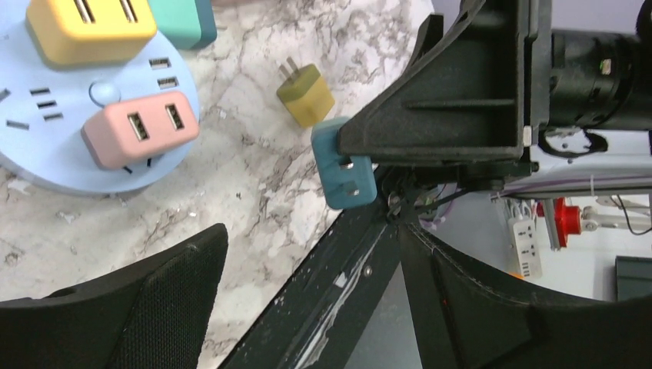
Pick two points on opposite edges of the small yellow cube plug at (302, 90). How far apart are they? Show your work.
Physical size ≈ 4.5 cm
Opposite edges: (283, 103), (322, 77)
Apparent size = √((322 - 283)² + (103 - 77)²) = 47 px
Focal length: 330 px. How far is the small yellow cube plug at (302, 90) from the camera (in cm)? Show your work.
Depth = focal length · physical size / apparent size = 330 · 4.5 / 47 = 31.6 cm
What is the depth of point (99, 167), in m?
0.175
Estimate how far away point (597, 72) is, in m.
0.172
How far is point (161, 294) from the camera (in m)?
0.089
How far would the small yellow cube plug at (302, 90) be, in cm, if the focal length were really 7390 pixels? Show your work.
Depth = focal length · physical size / apparent size = 7390 · 4.5 / 47 = 707.6 cm
